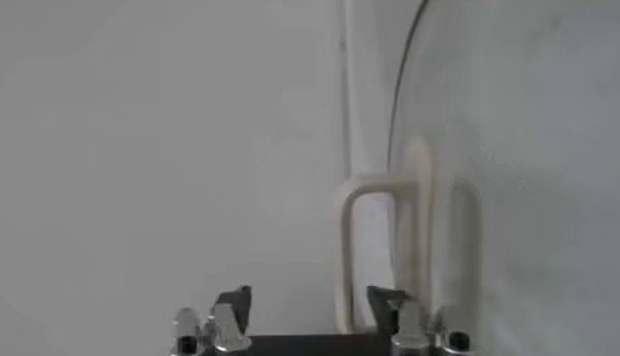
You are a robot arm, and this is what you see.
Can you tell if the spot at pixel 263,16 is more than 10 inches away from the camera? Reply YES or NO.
YES
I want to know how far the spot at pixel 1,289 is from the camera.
22.3 inches
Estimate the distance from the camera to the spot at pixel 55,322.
22.9 inches
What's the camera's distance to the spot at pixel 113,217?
22.2 inches
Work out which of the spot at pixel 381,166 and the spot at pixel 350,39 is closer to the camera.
the spot at pixel 381,166
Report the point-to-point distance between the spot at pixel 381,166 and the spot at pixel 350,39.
7.5 inches
